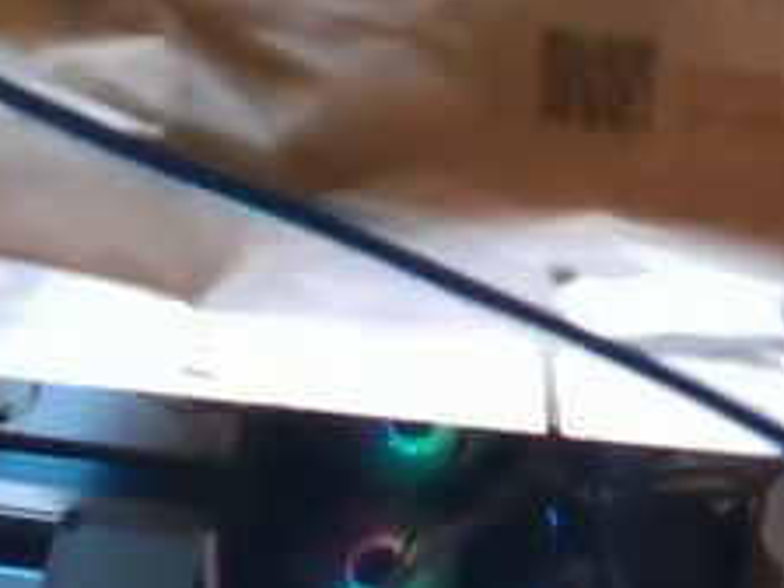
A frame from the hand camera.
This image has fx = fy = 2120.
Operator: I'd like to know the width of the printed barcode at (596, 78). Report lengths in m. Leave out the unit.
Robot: 0.023
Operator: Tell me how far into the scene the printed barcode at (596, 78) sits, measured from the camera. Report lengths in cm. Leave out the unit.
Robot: 42.8
